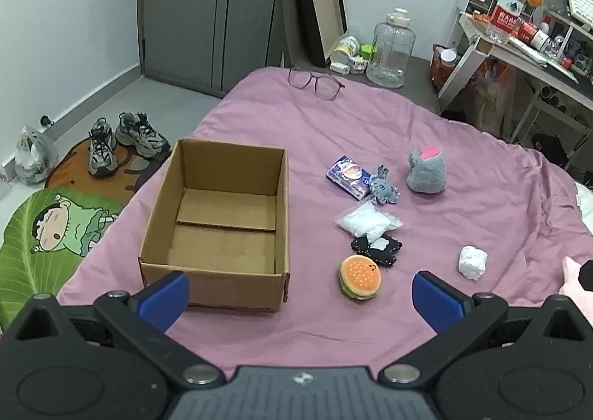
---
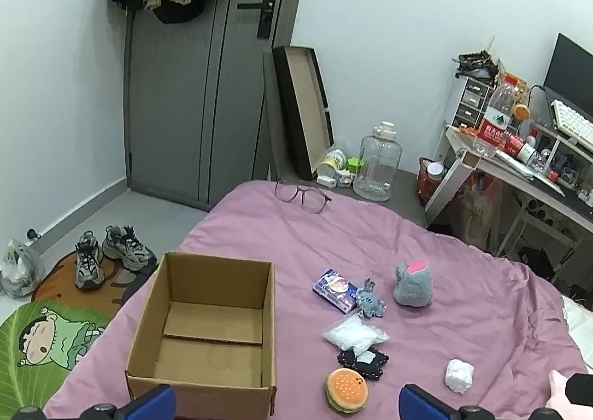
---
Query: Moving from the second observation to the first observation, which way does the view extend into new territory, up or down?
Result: Down
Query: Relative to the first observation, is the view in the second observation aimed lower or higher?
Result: Higher
